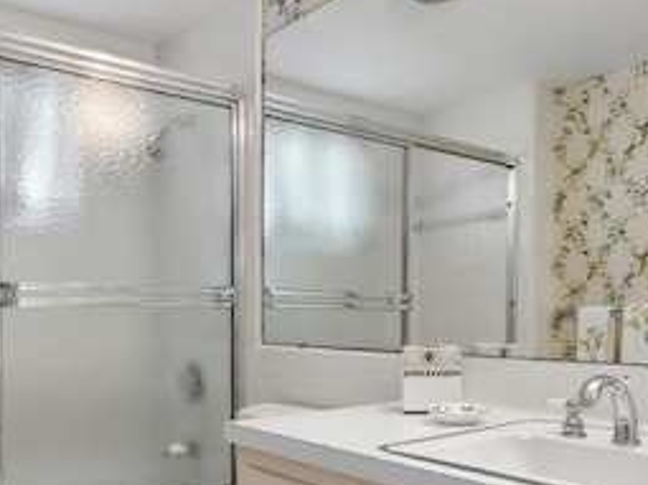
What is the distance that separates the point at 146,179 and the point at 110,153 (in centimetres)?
15

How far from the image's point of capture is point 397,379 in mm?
1868

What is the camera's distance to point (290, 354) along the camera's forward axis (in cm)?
229

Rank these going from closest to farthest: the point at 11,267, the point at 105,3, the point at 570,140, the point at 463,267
the point at 570,140
the point at 463,267
the point at 11,267
the point at 105,3

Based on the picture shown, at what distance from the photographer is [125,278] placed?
241 cm

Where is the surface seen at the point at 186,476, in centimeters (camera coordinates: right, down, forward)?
(-49, 84, 248)

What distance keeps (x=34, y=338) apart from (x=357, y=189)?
3.70ft

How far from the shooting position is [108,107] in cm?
240

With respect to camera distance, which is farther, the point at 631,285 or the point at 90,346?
the point at 90,346

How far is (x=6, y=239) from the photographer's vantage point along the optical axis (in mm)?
2166

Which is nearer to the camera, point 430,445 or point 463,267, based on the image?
point 430,445

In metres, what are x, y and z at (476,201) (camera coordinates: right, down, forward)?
(0.38, -0.10, 1.75)

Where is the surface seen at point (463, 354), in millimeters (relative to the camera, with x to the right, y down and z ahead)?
(342, 277, 1713)

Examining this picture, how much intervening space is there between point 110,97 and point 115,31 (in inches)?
27.8

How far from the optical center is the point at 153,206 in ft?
8.23

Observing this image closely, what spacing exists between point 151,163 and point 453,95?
1.18 m

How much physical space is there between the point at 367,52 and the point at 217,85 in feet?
2.26

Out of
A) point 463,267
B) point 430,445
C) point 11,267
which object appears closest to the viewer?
point 430,445

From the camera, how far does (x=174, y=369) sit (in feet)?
8.28

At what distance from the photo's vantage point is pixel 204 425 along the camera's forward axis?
99.1 inches

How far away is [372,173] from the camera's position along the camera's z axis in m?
2.10

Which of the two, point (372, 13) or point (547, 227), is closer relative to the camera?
point (547, 227)

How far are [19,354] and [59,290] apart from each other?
232mm
